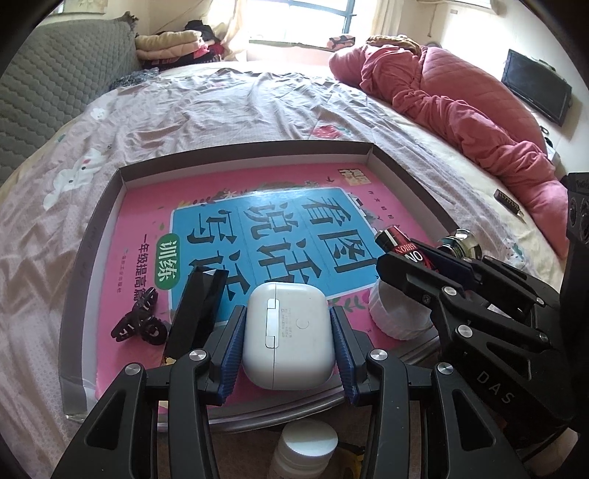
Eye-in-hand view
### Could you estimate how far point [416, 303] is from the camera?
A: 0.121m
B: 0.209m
A

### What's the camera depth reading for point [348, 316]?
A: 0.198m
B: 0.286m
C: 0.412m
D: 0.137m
D

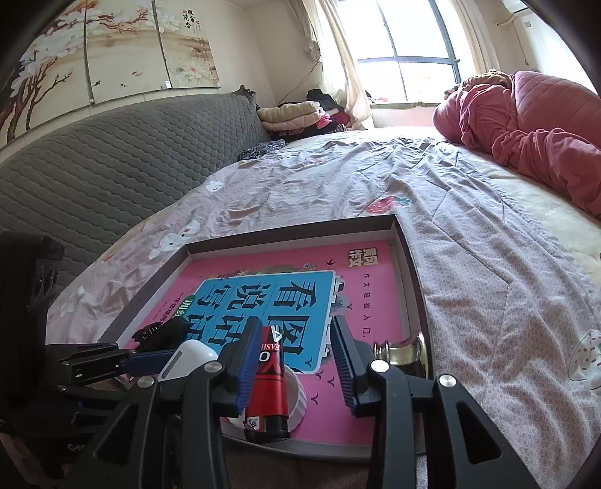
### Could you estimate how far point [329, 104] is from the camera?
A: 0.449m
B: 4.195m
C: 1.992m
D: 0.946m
C

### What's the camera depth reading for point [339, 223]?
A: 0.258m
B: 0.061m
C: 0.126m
A

